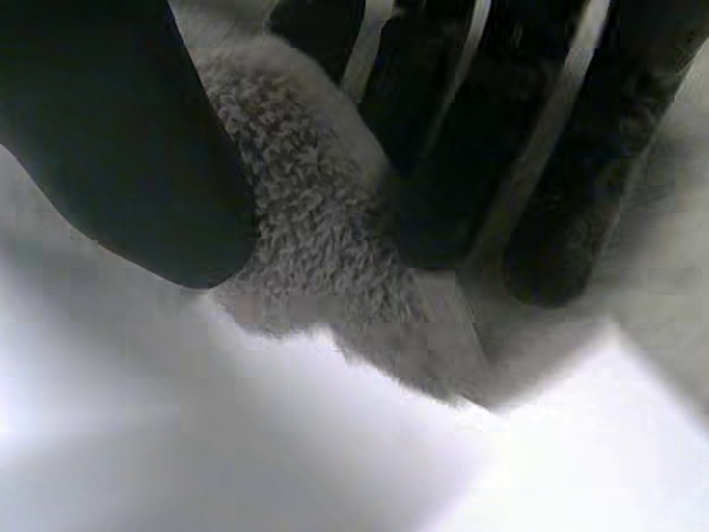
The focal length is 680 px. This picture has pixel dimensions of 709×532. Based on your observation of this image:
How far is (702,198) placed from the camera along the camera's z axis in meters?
0.55

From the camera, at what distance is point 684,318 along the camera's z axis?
564mm

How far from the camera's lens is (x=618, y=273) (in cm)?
58.9

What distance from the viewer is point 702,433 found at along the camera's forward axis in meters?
0.54

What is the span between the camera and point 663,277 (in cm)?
57.0

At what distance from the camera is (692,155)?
0.55m

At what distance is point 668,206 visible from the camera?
0.56m

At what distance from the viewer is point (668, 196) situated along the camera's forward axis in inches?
22.11

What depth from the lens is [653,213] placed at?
1.869 ft
